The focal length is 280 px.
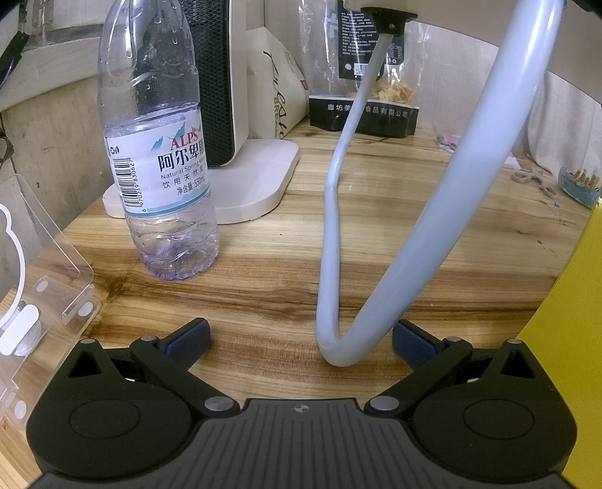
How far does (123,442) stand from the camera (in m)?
0.04

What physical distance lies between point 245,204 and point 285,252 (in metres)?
0.06

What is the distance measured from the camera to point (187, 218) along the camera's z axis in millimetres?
169

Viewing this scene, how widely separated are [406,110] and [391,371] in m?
0.51

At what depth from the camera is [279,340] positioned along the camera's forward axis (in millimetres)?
156

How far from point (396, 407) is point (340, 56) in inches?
22.72

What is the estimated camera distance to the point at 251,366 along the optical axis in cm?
14.2

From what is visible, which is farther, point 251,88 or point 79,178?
point 251,88

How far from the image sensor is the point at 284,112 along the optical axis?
431mm

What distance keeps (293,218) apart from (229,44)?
0.593 feet

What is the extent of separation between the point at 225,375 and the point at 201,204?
4.18 inches

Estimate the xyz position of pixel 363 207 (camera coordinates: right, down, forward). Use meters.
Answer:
(0.064, -0.048, 0.275)

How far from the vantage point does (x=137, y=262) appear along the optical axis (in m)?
0.21

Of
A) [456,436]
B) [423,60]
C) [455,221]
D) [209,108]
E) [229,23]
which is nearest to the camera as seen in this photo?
[456,436]

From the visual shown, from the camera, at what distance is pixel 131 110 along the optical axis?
115 mm

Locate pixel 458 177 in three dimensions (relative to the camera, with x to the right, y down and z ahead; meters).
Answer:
(0.039, -0.019, 0.060)

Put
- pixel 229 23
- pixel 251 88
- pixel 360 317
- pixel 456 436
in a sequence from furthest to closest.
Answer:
pixel 251 88, pixel 229 23, pixel 360 317, pixel 456 436

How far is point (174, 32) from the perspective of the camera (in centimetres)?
10.7

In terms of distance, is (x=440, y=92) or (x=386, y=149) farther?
(x=440, y=92)

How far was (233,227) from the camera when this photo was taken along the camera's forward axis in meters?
0.24

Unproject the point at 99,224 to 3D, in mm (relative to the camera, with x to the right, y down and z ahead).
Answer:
(-221, -34, 253)

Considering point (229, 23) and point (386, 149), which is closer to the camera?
point (229, 23)

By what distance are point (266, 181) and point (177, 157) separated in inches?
5.58
